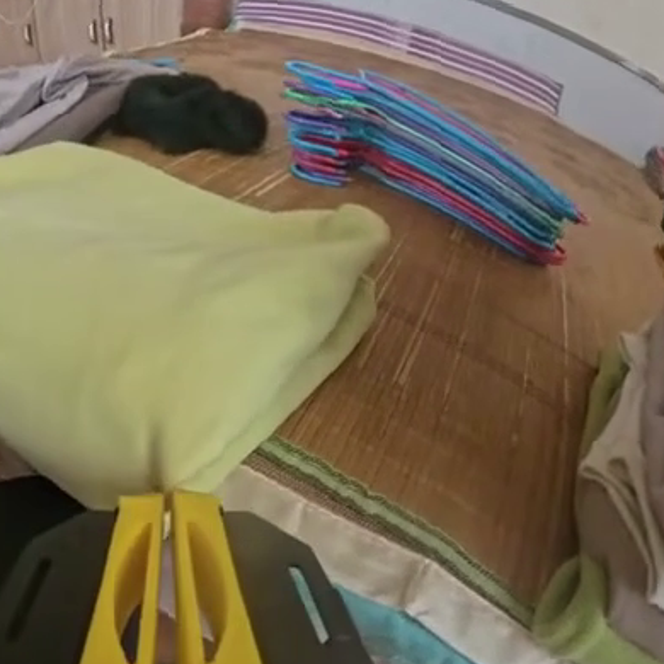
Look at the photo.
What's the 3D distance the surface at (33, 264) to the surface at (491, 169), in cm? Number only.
50.2

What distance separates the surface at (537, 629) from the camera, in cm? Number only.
25.8

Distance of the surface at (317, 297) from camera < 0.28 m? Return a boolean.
False

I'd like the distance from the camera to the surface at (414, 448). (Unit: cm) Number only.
34.1

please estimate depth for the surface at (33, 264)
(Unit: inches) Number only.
11.5

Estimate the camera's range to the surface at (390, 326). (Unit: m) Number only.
0.445

